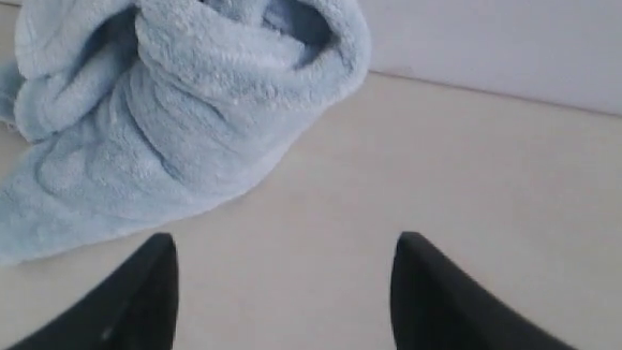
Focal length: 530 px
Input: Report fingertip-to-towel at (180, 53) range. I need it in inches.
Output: 5.4 inches
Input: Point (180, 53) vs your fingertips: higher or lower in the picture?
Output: higher
